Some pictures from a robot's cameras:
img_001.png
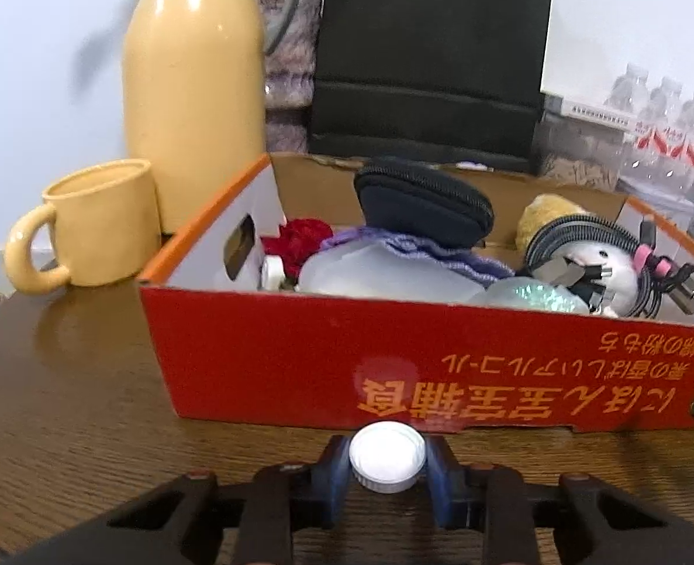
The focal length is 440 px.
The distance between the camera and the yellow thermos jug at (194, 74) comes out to 31.7 cm.
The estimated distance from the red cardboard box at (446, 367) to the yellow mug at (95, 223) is 26.2 cm.
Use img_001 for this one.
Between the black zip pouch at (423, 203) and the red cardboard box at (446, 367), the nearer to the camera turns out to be the red cardboard box.
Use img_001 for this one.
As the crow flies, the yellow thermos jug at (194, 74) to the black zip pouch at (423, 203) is 24.2 cm.
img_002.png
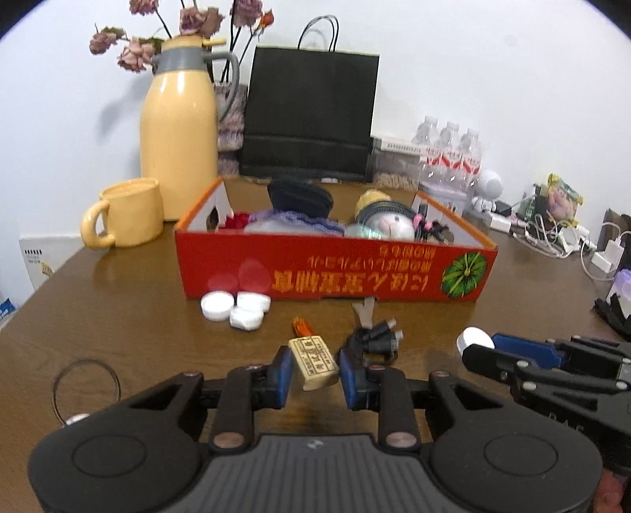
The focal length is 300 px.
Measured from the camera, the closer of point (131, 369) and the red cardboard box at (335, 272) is point (131, 369).
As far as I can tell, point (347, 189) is 44.4 cm from the camera.
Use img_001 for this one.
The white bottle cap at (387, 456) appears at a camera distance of 13.3 cm.
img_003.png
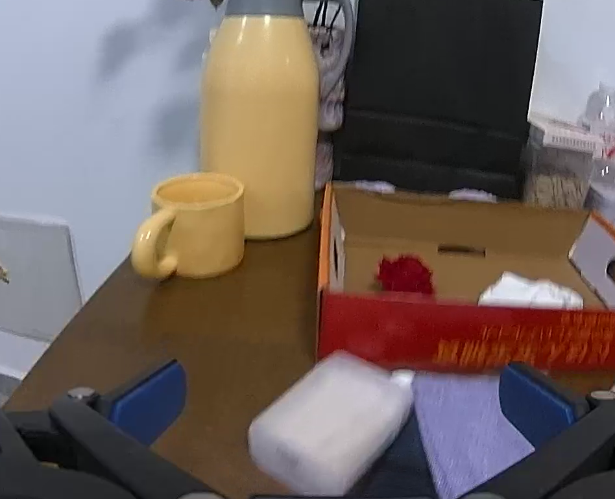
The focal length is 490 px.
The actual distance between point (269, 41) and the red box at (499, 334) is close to 36.3 cm.
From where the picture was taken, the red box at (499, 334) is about 32.8 cm away.
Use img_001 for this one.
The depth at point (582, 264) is 21.6 cm.
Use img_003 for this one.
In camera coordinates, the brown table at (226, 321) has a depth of 40.7 cm.
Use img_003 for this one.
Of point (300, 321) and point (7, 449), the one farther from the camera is point (300, 321).
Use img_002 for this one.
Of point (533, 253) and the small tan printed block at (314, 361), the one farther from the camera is point (533, 253).
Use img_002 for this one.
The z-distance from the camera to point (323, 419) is 17.3 cm.
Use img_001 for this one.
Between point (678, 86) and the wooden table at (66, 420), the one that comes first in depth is the wooden table at (66, 420).
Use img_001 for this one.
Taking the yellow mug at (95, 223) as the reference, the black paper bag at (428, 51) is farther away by 15.2 cm.
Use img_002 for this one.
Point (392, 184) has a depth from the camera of 57.1 cm.
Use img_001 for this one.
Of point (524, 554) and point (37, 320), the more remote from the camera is point (37, 320).
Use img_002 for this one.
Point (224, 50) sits 48.1 cm from the camera.
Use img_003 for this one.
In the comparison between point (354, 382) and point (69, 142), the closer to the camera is point (354, 382).
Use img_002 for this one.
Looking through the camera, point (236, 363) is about 20.6 cm away.
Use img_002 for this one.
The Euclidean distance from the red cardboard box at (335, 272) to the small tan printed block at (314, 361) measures 13.0 cm.
